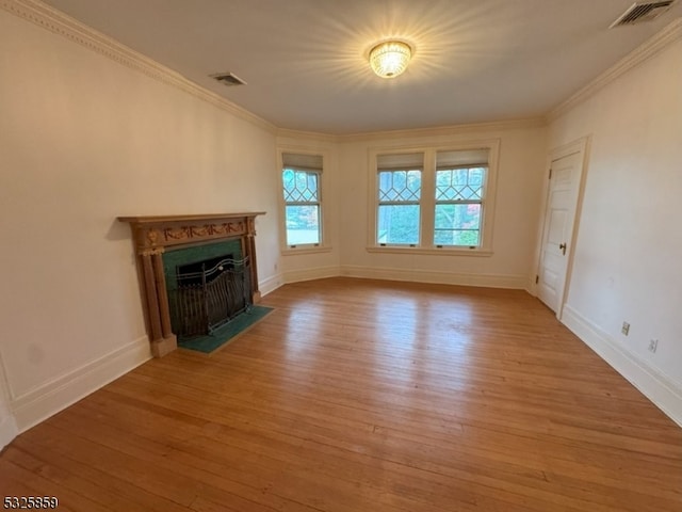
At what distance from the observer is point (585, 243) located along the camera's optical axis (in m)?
3.03

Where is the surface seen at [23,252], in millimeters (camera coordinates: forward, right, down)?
(1787, -2006, -24)

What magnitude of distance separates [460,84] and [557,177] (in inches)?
76.9

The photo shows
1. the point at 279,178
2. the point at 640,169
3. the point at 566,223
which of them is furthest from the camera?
the point at 279,178

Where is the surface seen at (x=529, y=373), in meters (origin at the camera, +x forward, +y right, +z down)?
(2.37, 1.58, 0.99)

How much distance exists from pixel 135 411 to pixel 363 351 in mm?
1843

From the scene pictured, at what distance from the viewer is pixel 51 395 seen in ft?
6.40

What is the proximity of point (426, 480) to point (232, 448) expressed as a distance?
3.62ft

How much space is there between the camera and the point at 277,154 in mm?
4746

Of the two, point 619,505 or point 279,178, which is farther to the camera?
point 279,178

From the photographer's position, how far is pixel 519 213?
449cm

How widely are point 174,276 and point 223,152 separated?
66.3 inches

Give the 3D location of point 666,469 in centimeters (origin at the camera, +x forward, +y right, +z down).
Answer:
(151, 174, 114)

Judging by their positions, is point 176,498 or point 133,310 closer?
point 176,498

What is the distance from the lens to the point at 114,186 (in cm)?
230

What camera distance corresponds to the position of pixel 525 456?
1598 mm

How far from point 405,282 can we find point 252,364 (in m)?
3.36

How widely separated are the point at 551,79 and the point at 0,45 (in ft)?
14.2

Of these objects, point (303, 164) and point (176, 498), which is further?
point (303, 164)

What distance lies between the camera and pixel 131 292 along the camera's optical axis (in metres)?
2.50

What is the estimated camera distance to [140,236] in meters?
2.44

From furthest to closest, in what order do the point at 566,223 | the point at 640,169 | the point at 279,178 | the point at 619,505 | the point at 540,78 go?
the point at 279,178 > the point at 566,223 > the point at 540,78 > the point at 640,169 > the point at 619,505

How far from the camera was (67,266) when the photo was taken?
6.63 ft
